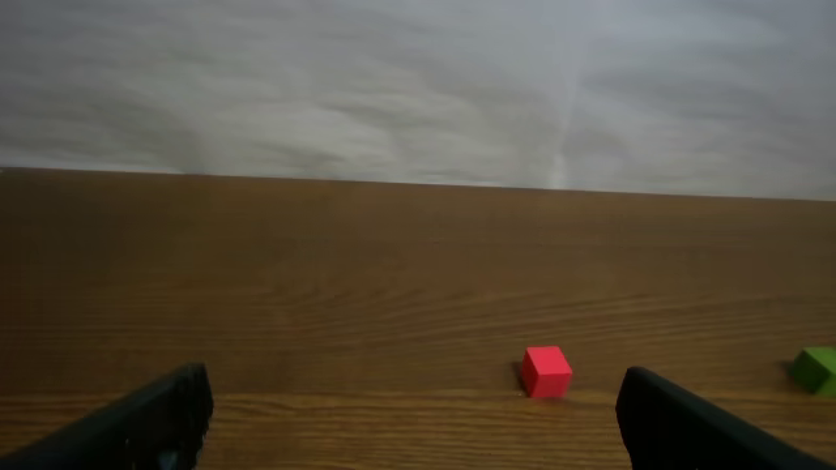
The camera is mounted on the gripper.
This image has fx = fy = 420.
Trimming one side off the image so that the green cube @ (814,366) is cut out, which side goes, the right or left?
Right.
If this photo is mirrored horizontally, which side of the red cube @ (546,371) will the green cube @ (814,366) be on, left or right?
Left.
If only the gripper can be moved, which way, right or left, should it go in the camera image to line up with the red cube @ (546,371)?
Right.
